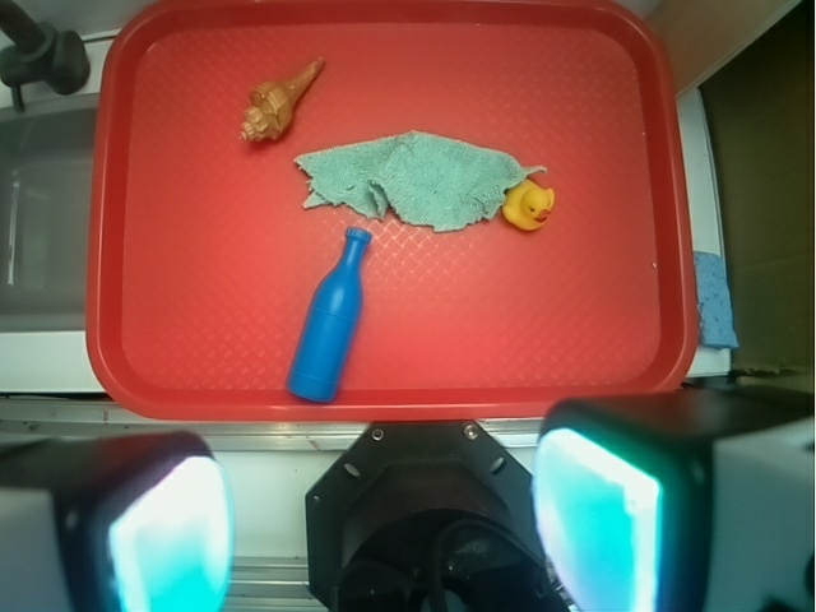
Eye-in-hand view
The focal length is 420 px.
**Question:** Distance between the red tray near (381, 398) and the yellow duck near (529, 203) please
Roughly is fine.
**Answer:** Approximately 16 cm.

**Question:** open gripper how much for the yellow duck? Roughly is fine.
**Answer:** Approximately 3 cm.

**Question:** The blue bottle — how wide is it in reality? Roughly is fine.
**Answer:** Approximately 3 cm.

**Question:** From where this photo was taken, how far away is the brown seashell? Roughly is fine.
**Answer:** Approximately 27 cm.

